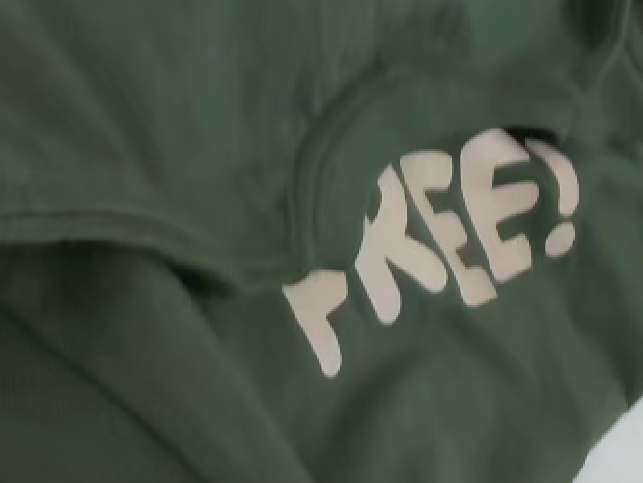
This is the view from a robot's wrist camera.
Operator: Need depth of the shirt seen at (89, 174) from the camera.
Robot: 10.1 in
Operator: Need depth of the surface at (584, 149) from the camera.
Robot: 19.3 in
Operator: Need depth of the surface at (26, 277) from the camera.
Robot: 9.2 in
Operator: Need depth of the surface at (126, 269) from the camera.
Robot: 9.9 in
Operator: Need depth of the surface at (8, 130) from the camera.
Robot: 9.6 in
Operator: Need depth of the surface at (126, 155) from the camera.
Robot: 10.7 in
